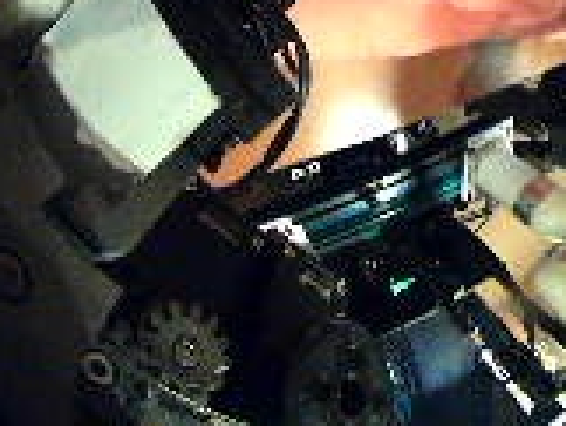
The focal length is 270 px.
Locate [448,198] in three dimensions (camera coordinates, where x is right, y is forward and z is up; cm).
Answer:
(33.6, 50.1, 0.6)

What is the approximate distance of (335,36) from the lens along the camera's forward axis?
213mm

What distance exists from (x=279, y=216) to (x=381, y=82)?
27.3 cm

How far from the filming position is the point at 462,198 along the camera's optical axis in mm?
500

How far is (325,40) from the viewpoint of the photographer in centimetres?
21.5

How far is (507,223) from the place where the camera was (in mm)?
1868

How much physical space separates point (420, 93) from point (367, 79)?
7.9cm

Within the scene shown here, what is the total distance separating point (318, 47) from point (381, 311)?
1.563ft

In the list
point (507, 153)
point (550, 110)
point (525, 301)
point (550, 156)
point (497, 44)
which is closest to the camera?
point (497, 44)

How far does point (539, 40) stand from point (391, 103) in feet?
0.96

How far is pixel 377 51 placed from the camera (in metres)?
0.23

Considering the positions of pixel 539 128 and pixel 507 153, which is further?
pixel 539 128

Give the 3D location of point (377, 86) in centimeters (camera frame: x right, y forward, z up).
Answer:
(10.5, 26.4, 13.8)

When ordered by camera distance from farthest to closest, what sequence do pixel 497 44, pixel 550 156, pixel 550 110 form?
pixel 550 156 > pixel 550 110 > pixel 497 44

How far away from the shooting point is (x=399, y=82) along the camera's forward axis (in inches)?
10.33

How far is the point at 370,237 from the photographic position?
535 mm

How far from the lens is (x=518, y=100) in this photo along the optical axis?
0.63 meters

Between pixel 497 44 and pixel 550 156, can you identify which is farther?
pixel 550 156

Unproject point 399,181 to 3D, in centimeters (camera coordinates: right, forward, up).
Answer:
(20.1, 44.6, 4.6)

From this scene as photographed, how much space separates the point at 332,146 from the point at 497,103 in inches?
33.67

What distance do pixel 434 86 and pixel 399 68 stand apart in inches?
2.43

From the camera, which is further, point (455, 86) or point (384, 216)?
point (384, 216)

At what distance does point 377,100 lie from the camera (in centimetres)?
27.6
